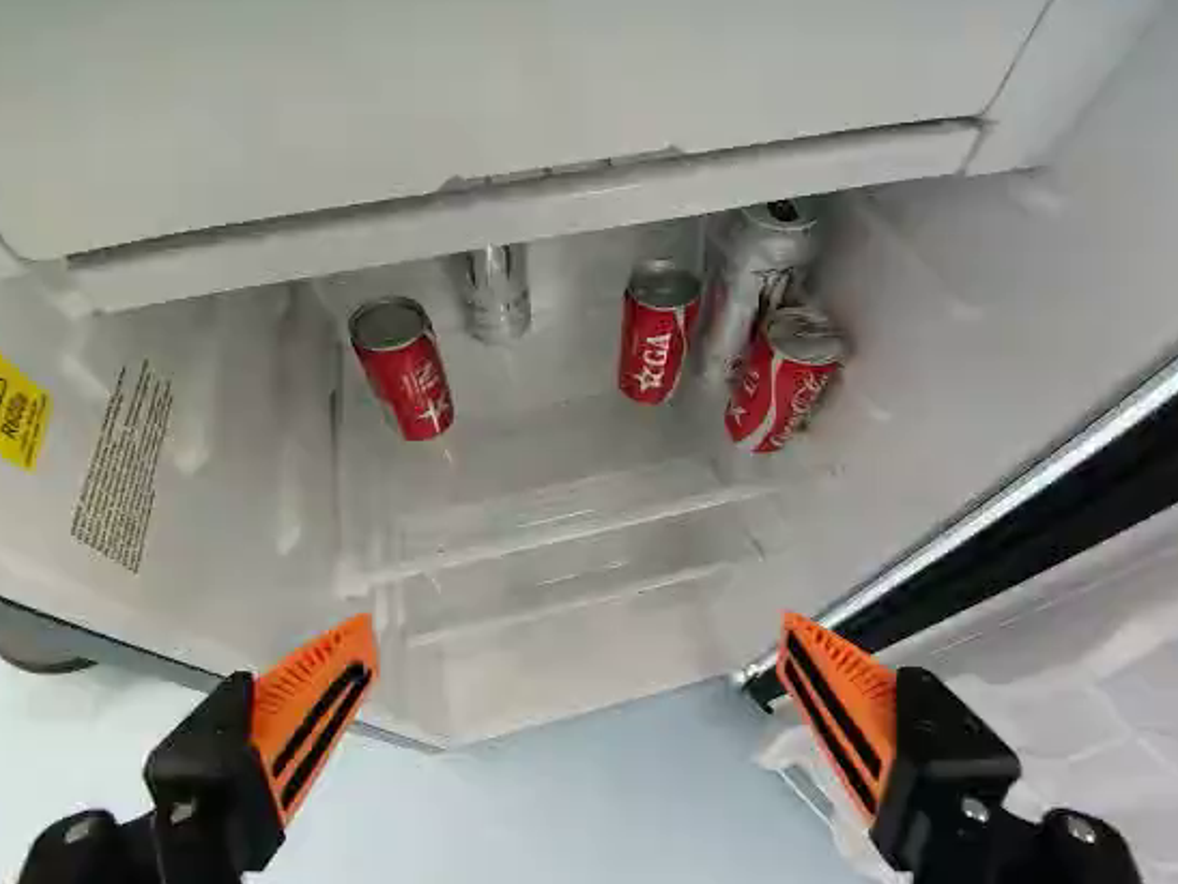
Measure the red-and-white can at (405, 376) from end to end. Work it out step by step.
Real size: about 10.7 cm
Endpoints: (380, 298), (426, 437)
Apparent size = sqrt((426 - 380)^2 + (437 - 298)^2) = 146 px
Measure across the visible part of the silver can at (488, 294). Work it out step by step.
Real size: about 5.4 cm
Endpoints: (466, 297), (528, 291)
Apparent size = sqrt((528 - 466)^2 + (297 - 291)^2) = 62 px
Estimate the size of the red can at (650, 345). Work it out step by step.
Real size: about 10.9 cm
Endpoints: (636, 401), (671, 263)
Apparent size = sqrt((671 - 636)^2 + (401 - 263)^2) = 142 px
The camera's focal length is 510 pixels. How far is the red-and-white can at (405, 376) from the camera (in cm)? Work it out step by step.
Depth = focal length * real size / apparent size = 510 * 10.7 / 146 = 37.4 cm
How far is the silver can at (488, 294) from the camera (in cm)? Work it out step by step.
Depth = focal length * real size / apparent size = 510 * 5.4 / 62 = 44.4 cm
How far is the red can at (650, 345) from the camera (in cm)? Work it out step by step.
Depth = focal length * real size / apparent size = 510 * 10.9 / 142 = 39.1 cm
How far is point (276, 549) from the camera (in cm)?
29.3
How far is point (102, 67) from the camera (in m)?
0.113
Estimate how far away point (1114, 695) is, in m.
0.222
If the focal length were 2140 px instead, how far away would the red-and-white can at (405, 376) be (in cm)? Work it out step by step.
Depth = focal length * real size / apparent size = 2140 * 10.7 / 146 = 156.8 cm
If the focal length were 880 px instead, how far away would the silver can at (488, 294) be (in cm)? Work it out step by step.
Depth = focal length * real size / apparent size = 880 * 5.4 / 62 = 76.6 cm
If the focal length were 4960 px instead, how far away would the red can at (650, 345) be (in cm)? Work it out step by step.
Depth = focal length * real size / apparent size = 4960 * 10.9 / 142 = 380.7 cm
